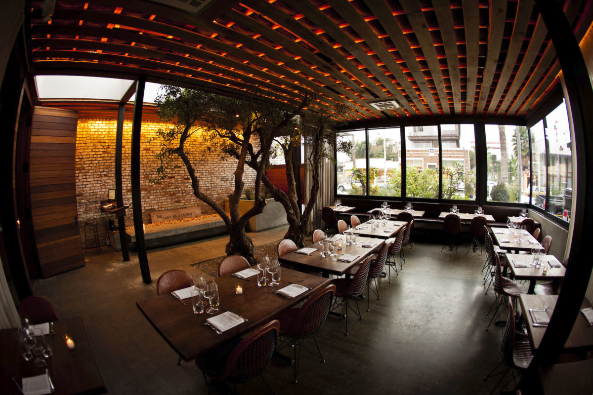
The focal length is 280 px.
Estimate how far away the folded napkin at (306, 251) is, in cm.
452.7
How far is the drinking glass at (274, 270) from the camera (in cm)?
327.0
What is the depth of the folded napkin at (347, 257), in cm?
414.5
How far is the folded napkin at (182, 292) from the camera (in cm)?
298.0
